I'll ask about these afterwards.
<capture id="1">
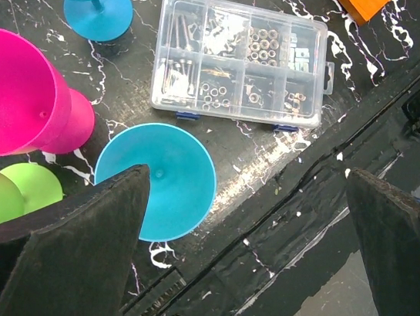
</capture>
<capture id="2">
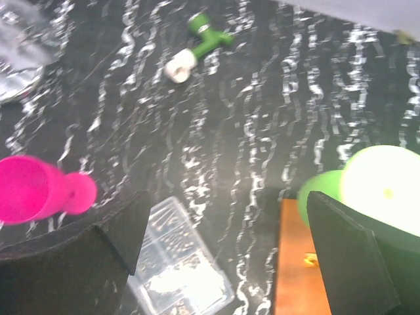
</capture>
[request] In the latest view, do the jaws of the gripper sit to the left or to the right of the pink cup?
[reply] Right
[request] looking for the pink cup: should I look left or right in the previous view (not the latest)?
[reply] Left
